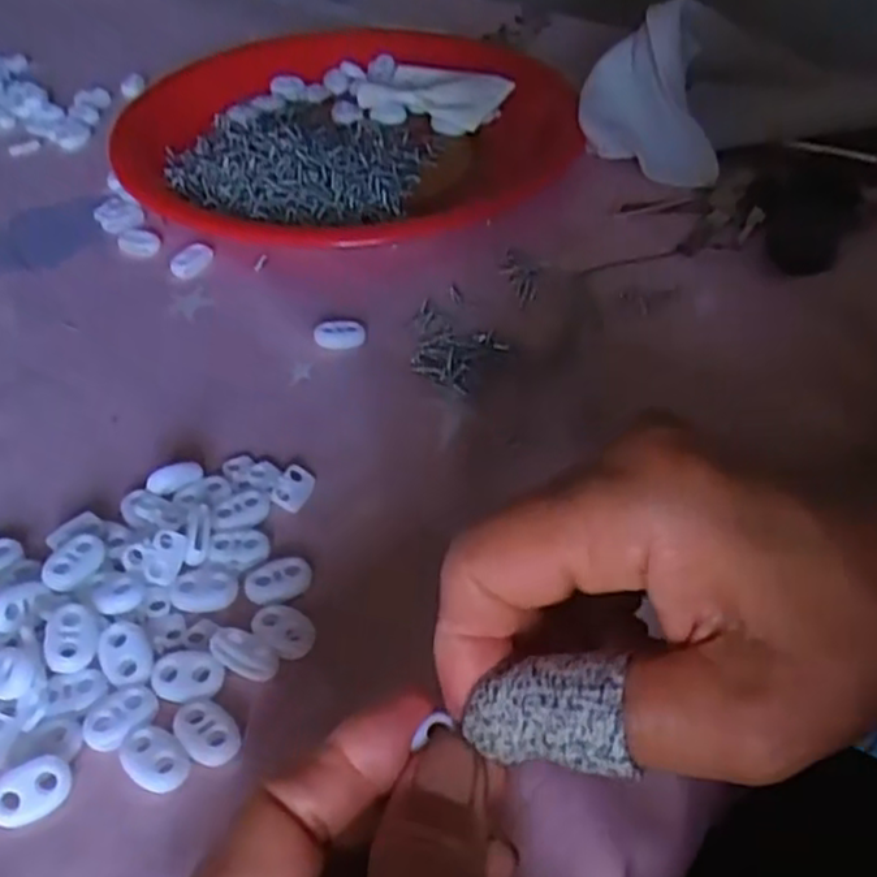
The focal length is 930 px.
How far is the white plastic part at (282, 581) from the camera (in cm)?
31.1
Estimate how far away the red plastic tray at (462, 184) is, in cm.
52.8
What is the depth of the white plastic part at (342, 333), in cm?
40.9
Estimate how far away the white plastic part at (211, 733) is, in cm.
27.1
